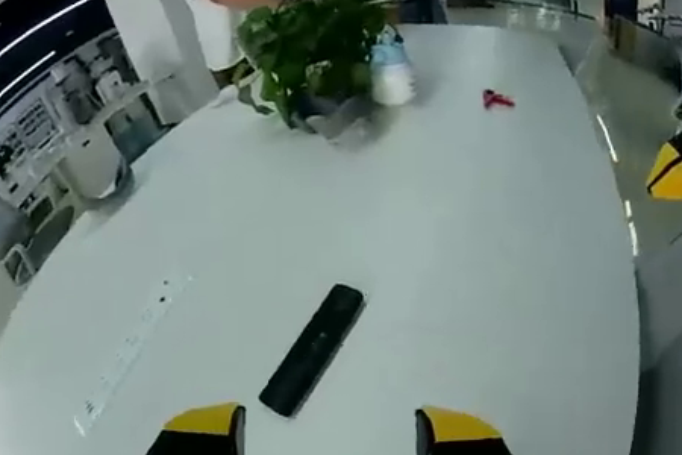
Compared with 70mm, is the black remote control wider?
No.
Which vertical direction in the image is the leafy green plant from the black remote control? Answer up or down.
Up.
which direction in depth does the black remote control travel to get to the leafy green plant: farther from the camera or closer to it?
Farther.
